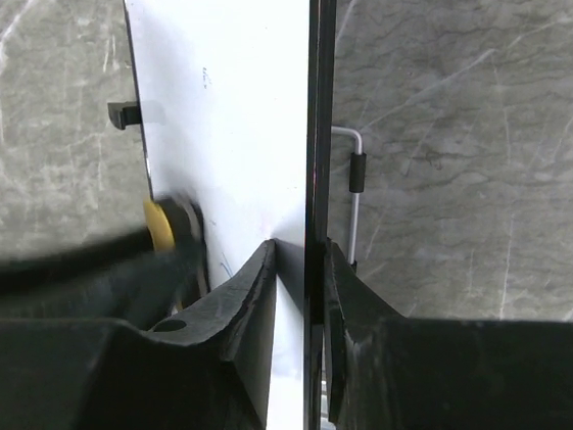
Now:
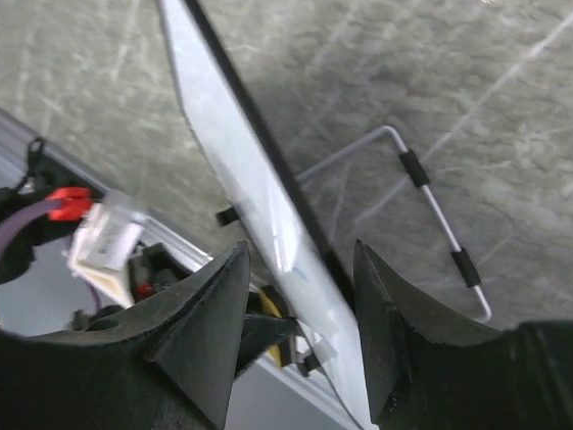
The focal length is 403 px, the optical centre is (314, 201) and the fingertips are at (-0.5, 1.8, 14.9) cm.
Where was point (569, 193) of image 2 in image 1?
[406, 170]
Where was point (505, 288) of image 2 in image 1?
[395, 269]
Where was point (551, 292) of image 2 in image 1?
[431, 258]
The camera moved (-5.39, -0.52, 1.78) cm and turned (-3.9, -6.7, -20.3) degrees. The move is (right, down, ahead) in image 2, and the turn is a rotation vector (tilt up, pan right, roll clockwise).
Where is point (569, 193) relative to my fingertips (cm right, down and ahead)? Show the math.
Match in image 1: (406, 170)
Lens distortion: small
Corrected for the turn = (406, 170) rotated by (3.9, 6.7, 20.3) degrees = (467, 185)
Disparity in x = 467 − 569 = -102 px
Pixels from centre = 467 − 314 = 153 px
Depth = (focal length × move right − pixels from centre × move ahead) / disparity = (403 × (-5.39) − 153 × 1.78) / (-102) = (-2172.17 − 272.34) / (-102) = -2444.51 / (-102) = 24.0 cm
Right of the camera ≈ 15.4 cm
Down from the camera ≈ -0.5 cm
From the fingertips = (right, down, depth) − fingertips = (15.4, -0.5, 24.0) − (-0.5, 1.8, 14.9) = (15.9, -2.3, 9.1) cm
Is that point where the fingertips would close? no
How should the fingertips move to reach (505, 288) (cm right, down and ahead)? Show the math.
Match in image 1: (395, 269)
Lens distortion: small
Corrected for the turn = (395, 269) rotated by (3.9, 6.7, 20.3) degrees = (419, 276)
Disparity in x = 419 − 505 = -86 px
Pixels from centre = 419 − 314 = 105 px
Depth = (focal length × move right − pixels from centre × move ahead) / disparity = (403 × (-5.39) − 105 × 1.78) / (-86) = (-2172.17 − 186.9) / (-86) = -2359.07 / (-86) = 27.4 cm
Right of the camera = (x − centre x) × depth / focal length = (505 − 314) × 27.4 / 403 = 13.0 cm
Down from the camera = (y − centre y) × depth / focal length = (288 − 201) × 27.4 / 403 = 5.9 cm
From the fingertips = (right, down, depth) − fingertips = (13.0, 5.9, 27.4) − (-0.5, 1.8, 14.9) = (13.5, 4.1, 12.5) cm
Is that point where the fingertips would close? no
